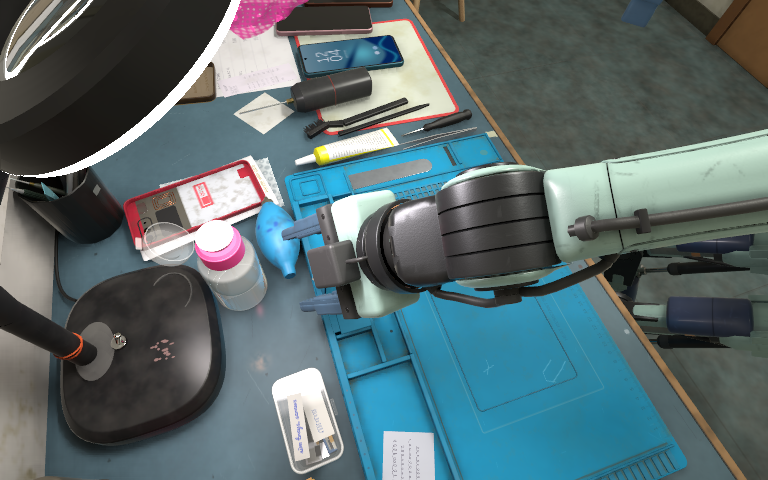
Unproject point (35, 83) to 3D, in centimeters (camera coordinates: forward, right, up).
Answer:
(15.0, -12.2, 5.5)

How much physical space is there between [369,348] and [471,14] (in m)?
2.126

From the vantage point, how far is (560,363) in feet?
1.493

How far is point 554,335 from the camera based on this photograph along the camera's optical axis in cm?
47.1

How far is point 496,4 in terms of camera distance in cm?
218.4

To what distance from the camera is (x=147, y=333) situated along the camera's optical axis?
416 millimetres

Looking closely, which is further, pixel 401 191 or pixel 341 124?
pixel 341 124

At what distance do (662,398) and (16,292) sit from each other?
0.650 meters

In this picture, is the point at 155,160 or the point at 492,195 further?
the point at 155,160

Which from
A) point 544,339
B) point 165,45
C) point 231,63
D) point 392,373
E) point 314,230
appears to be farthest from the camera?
point 231,63

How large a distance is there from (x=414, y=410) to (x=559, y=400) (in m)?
0.149

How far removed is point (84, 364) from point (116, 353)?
2.6 cm

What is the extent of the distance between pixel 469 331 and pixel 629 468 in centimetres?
19.2

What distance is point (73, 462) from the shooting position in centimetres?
38.6

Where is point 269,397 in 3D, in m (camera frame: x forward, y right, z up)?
(0.424, -0.113, -0.156)

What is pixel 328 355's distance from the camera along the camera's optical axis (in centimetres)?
44.9

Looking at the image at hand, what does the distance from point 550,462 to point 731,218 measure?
29.8 centimetres

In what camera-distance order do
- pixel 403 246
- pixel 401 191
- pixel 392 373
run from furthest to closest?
pixel 401 191 → pixel 392 373 → pixel 403 246

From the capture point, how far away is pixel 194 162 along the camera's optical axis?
573 millimetres

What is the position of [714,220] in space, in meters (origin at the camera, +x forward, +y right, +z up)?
(0.206, 0.159, 0.009)

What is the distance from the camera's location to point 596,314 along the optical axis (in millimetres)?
487

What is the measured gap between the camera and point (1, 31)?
204 mm

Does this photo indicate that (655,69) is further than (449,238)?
Yes
